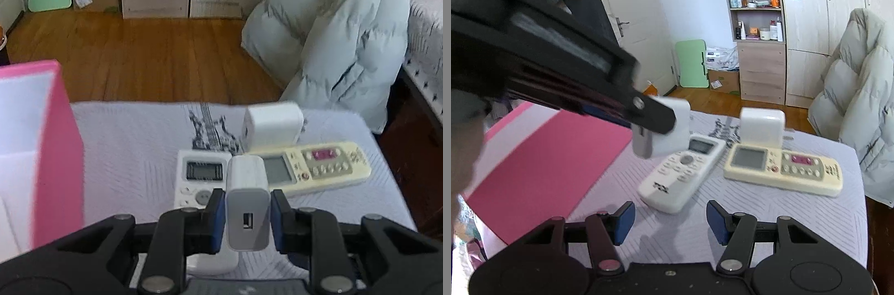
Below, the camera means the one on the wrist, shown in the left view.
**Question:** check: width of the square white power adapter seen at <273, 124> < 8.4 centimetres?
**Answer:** Yes

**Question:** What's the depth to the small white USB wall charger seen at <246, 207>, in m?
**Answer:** 0.13 metres

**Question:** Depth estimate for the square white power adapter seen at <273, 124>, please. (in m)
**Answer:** 0.30 metres

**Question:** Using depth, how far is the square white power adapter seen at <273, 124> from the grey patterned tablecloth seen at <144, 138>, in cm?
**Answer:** 14 centimetres

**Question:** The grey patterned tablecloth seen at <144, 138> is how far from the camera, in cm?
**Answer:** 32 centimetres

